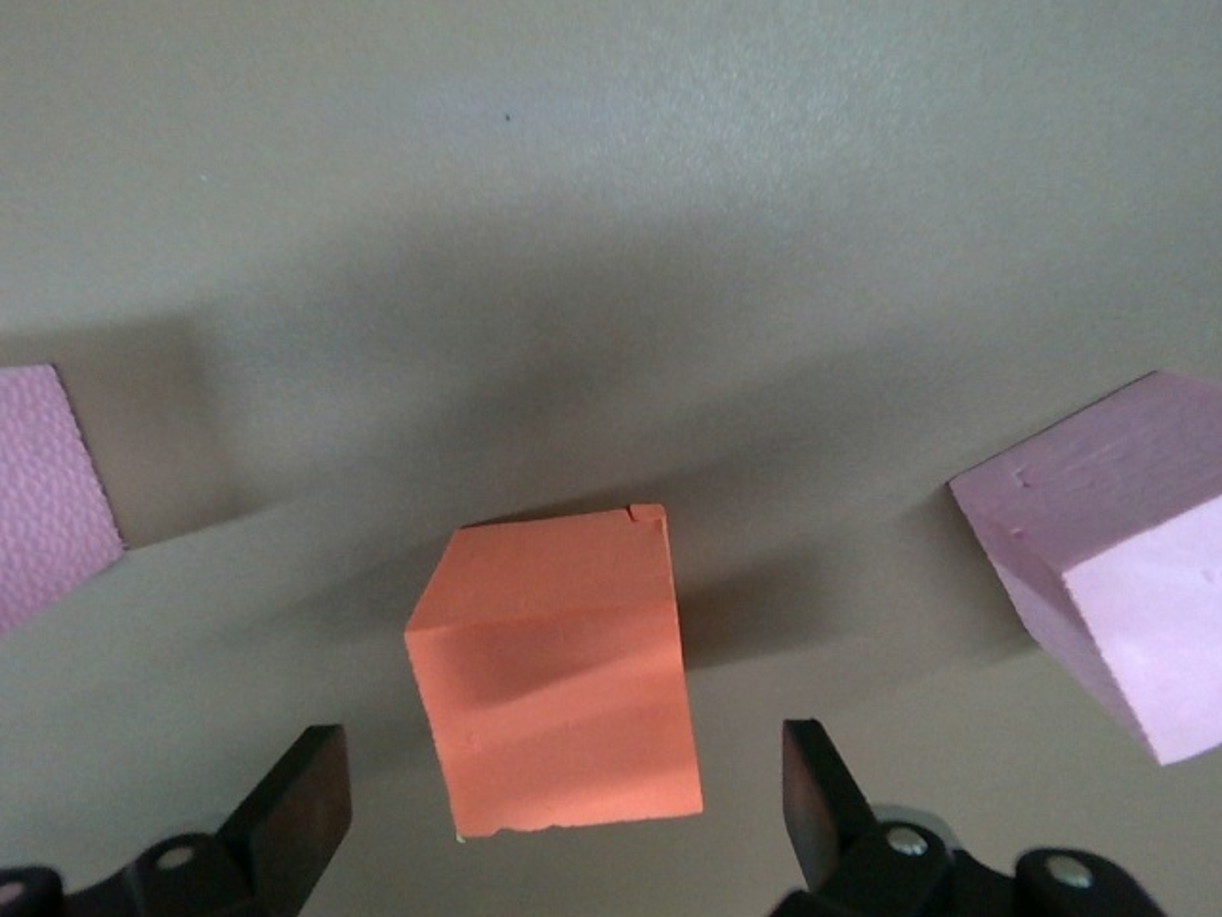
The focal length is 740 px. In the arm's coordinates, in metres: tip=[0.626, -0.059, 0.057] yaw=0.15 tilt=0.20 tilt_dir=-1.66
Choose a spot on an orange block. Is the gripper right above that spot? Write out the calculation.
Orange block: at (545, 650)
Spot straight below the gripper: (569, 711)
Offset right in the image ≈ -0.006 m
Offset up in the image ≈ 0.016 m
Image right, in the arm's axes = (cos(yaw), sin(yaw)) = (cos(0.15), sin(0.15)) = (0.989, 0.149)
Image up, in the arm's axes = (-sin(yaw), cos(yaw)) = (-0.149, 0.989)
Move = offset right * image right + offset up * image up = -0.006 * (0.989, 0.149) + 0.016 * (-0.149, 0.989) = (-0.008, 0.015) m
New position = tip + move = (0.626, -0.059) + (-0.008, 0.015) = (0.618, -0.044) m
Length of the move = sqrt((-0.008)^2 + 0.015^2) = 0.017 m
Lined up (within 0.02 m)? 0.017 < 0.02, so yes
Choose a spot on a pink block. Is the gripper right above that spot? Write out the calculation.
Pink block: at (58, 524)
Spot straight below the gripper: (569, 711)
Offset right in the image ≈ -0.144 m
Offset up in the image ≈ 0.031 m
Image right, in the arm's axes = (cos(yaw), sin(yaw)) = (cos(0.15), sin(0.15)) = (0.989, 0.149)
Image up, in the arm's axes = (-sin(yaw), cos(yaw)) = (-0.149, 0.989)
Move = offset right * image right + offset up * image up = -0.144 * (0.989, 0.149) + 0.031 * (-0.149, 0.989) = (-0.147, 0.009) m
New position = tip + move = (0.626, -0.059) + (-0.147, 0.009) = (0.479, -0.050) m
Length of the move = sqrt((-0.147)^2 + 0.009^2) = 0.147 m
Lined up (within 0.02 m)? 0.147 >= 0.02, so no
